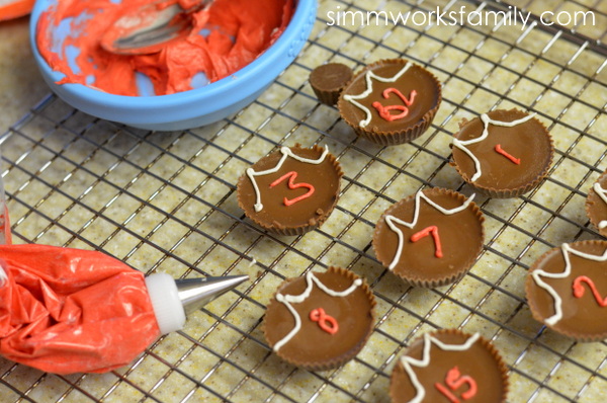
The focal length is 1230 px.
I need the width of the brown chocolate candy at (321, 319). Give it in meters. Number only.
0.044
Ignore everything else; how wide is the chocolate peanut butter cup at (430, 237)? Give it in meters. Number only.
0.045
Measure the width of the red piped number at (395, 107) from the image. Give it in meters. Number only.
0.018
